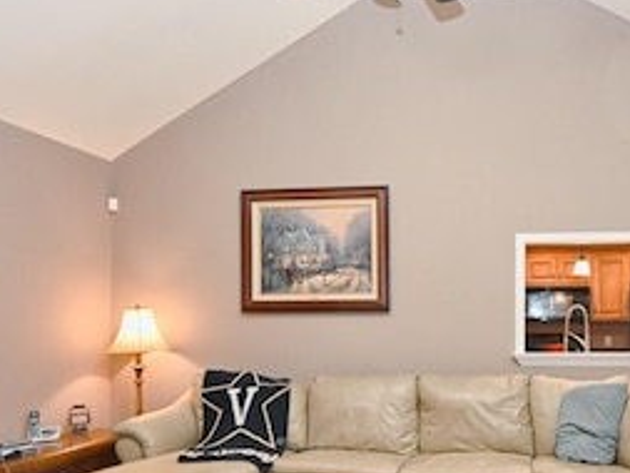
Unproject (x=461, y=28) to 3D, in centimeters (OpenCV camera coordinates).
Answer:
(104, -143, 471)

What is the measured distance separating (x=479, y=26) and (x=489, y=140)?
0.80m

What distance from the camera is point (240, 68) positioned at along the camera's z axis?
5151 millimetres

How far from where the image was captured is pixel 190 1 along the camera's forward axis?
14.2ft

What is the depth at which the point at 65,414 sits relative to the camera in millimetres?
4872

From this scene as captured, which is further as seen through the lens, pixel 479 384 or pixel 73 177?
pixel 73 177

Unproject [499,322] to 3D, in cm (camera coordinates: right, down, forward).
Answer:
(126, 58, 438)

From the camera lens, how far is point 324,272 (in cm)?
483

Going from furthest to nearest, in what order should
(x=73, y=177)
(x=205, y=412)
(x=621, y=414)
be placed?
(x=73, y=177) → (x=205, y=412) → (x=621, y=414)

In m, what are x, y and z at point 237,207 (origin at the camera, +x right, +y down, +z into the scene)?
(-0.49, -0.18, 5.12)

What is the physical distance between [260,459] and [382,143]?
2275mm

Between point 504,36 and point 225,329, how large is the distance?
112 inches

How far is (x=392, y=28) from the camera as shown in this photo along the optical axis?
4.89 m

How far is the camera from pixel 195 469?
3639 mm

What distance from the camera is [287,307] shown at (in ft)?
16.0

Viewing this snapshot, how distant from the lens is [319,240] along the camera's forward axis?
4871 millimetres

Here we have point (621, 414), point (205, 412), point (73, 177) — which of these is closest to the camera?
point (621, 414)

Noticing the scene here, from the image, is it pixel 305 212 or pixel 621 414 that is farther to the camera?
pixel 305 212

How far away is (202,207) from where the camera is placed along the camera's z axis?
521 cm

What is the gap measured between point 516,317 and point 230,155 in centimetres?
236

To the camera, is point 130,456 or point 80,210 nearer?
point 130,456

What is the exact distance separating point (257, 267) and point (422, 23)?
2.06m

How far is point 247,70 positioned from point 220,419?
8.17 feet
